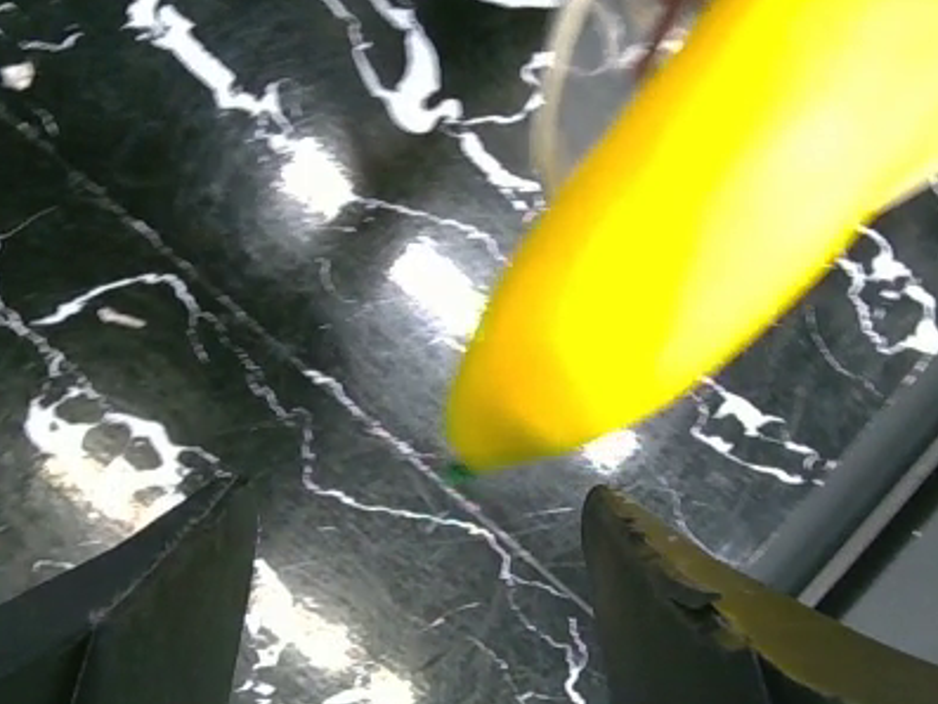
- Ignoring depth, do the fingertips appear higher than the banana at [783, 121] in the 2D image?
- no
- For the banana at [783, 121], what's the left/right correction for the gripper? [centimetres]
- right 4.4 centimeters
